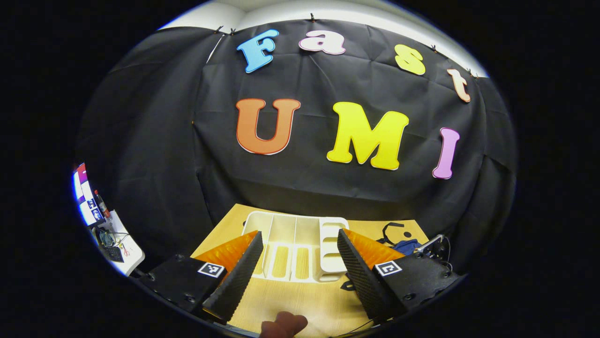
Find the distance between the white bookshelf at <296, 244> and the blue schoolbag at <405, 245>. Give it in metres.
0.458m
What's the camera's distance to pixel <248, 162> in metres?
0.655m
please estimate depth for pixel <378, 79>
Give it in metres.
0.431m
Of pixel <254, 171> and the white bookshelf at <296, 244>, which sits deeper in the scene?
pixel <254, 171>
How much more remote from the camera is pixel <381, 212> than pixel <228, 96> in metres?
0.113m
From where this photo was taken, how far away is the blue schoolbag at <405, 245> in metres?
0.418m
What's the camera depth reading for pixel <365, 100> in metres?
0.479m
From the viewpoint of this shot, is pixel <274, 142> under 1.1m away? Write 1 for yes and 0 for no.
1
